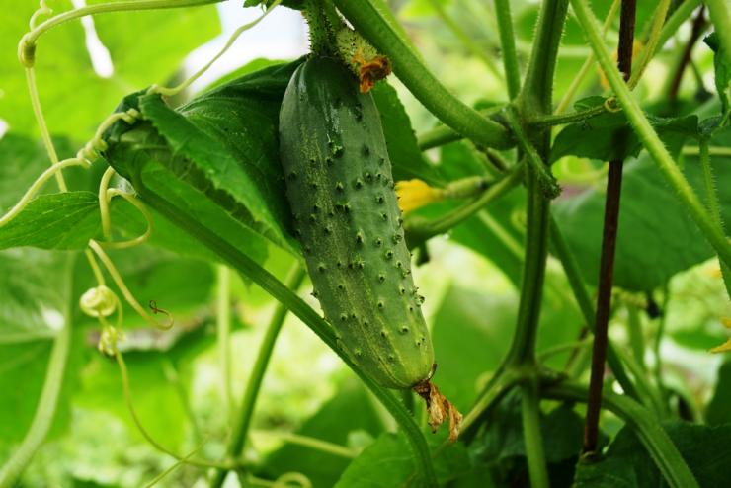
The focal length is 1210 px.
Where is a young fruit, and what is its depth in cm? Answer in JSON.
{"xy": [351, 222], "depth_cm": 36.9}
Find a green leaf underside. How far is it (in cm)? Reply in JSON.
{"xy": [211, 163], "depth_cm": 34.8}
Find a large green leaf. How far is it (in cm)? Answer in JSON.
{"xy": [214, 155], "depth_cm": 35.1}
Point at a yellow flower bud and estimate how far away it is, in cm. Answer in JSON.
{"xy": [416, 195], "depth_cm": 50.5}
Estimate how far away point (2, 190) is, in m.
0.60
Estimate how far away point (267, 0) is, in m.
0.39
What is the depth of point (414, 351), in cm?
36.7
